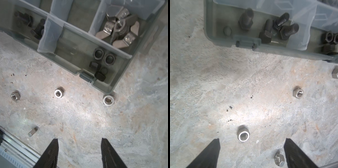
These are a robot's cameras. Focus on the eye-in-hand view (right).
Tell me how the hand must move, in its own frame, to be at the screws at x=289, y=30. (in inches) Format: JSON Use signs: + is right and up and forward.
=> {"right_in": 2.7, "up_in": 3.9, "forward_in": 5.2}
